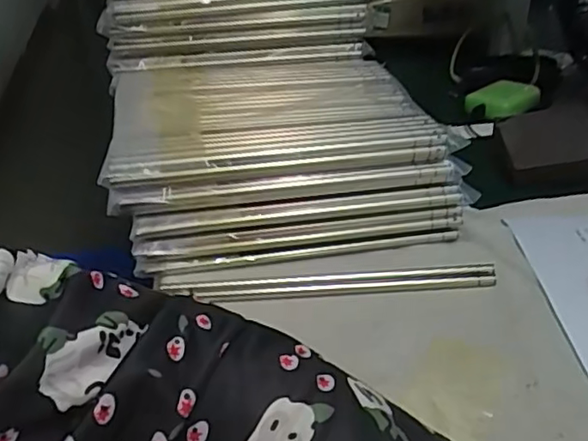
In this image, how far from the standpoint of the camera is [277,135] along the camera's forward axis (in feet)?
1.467

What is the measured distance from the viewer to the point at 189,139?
42.9 cm

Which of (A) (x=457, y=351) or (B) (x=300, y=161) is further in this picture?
(B) (x=300, y=161)

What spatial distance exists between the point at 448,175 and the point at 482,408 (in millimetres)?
178

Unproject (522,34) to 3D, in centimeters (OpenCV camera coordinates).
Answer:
(28.9, -23.5, 77.0)

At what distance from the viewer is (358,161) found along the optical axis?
428mm

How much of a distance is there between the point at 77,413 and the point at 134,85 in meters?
0.422

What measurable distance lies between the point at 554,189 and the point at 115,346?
0.423 meters

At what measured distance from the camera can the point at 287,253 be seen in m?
0.440

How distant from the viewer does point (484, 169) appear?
1.702ft

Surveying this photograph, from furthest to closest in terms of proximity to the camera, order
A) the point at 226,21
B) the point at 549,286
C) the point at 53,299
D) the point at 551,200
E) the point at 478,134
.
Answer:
the point at 478,134 > the point at 226,21 > the point at 551,200 > the point at 549,286 > the point at 53,299

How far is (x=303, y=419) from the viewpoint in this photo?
19.6 centimetres

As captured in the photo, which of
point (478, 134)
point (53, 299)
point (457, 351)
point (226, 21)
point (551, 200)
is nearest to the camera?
point (53, 299)

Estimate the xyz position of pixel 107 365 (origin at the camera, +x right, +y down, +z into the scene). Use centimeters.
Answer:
(-5.9, 4.6, 19.1)

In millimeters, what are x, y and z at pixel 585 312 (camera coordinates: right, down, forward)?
(182, 58, 380)

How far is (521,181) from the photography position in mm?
514

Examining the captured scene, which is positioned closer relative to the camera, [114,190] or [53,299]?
[53,299]

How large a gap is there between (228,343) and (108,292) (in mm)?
45

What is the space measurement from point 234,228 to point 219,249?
1.8cm

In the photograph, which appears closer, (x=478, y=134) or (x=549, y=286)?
(x=549, y=286)

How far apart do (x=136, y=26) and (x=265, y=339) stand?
15.88 inches

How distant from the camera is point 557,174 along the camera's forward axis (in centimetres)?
51.5

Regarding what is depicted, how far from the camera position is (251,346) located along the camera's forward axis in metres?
0.211
